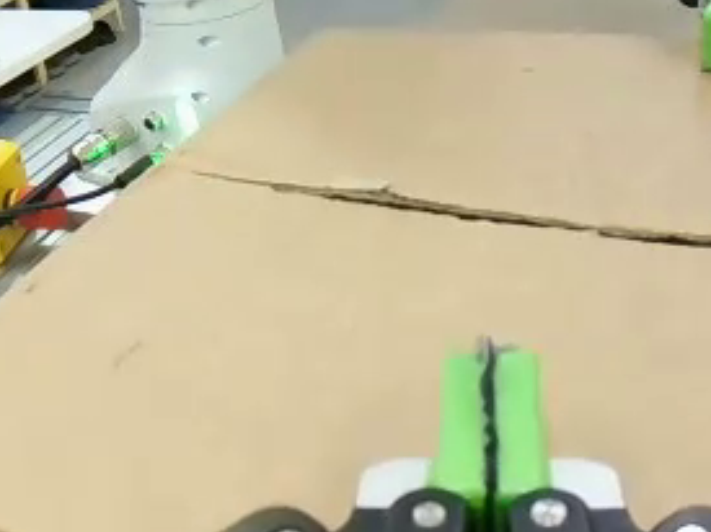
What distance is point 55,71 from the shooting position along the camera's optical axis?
320.8cm

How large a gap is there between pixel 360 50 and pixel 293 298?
0.543 feet

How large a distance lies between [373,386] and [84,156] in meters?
0.60

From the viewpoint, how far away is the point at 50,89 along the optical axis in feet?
9.97

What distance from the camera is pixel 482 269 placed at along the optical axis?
19.6 cm

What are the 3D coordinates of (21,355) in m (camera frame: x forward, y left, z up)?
(0.190, 0.072, -0.020)

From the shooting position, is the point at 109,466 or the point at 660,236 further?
the point at 660,236

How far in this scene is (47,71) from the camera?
3208mm

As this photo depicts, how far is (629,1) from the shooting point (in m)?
0.63

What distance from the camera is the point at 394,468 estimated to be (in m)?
0.12

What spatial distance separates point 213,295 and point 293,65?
15.3 cm

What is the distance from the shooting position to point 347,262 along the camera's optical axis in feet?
0.68

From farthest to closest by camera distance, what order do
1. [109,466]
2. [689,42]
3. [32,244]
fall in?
[32,244]
[689,42]
[109,466]

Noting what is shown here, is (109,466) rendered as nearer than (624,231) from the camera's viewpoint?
Yes

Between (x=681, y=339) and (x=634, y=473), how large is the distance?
0.04 meters

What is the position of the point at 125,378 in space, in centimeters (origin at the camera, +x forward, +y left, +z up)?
(18.0, 4.6, -2.3)

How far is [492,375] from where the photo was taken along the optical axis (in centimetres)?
14.0

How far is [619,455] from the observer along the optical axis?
0.15 m

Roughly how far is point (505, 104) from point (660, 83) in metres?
0.06

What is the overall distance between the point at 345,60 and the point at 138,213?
4.78 inches

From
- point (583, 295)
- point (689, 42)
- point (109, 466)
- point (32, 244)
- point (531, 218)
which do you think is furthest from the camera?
point (32, 244)

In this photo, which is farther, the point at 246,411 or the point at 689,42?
the point at 689,42

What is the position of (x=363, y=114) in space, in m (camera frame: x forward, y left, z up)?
(0.286, -0.002, 0.047)
